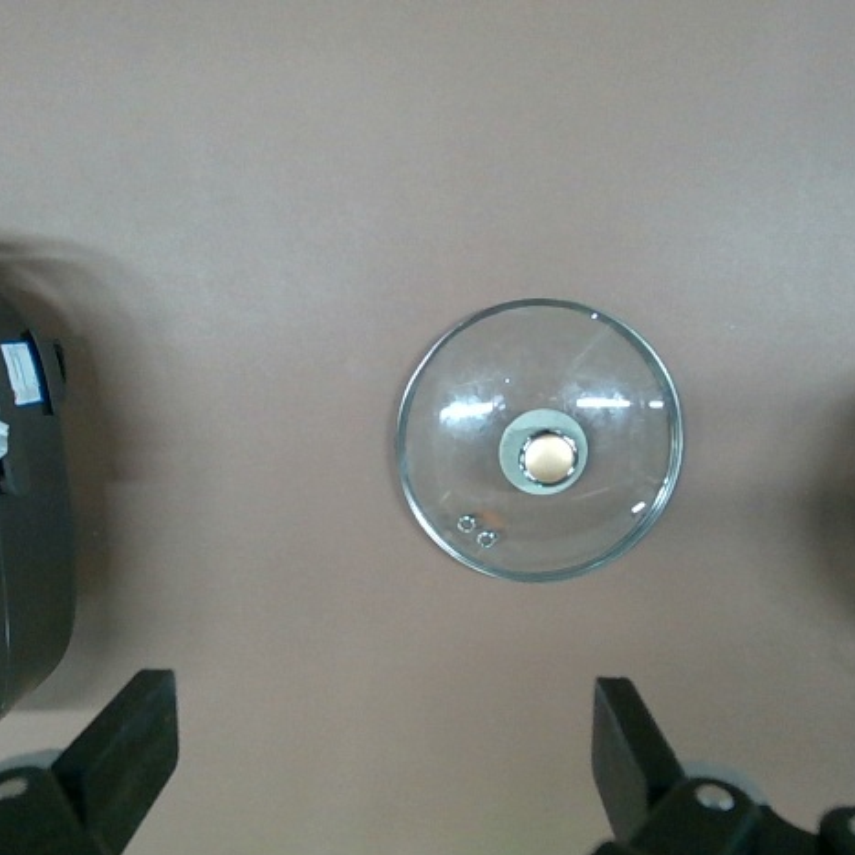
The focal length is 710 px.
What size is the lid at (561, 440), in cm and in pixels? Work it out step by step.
True size ~ 23.9 cm
Opposite edges: (398, 440), (681, 440)
Size in pixels = 681 - 398 = 283 px
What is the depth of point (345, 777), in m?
0.647
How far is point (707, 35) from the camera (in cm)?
55.3
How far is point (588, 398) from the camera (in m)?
0.593
